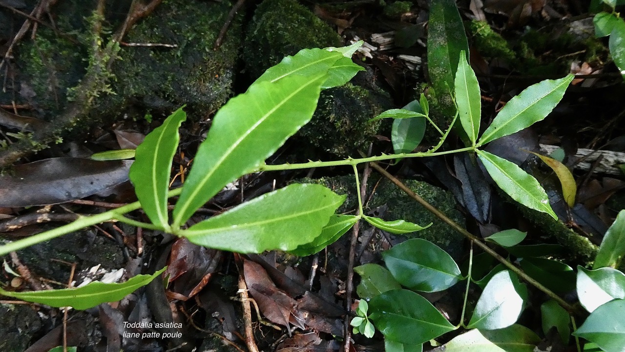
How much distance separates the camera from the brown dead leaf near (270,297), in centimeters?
33.0 cm
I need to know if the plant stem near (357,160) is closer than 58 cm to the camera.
Yes
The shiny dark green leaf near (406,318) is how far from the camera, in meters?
0.310 m
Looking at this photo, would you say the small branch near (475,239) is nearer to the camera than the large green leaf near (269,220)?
No
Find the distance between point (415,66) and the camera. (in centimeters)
42.7 cm
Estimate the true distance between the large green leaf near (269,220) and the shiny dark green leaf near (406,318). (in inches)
6.5 in
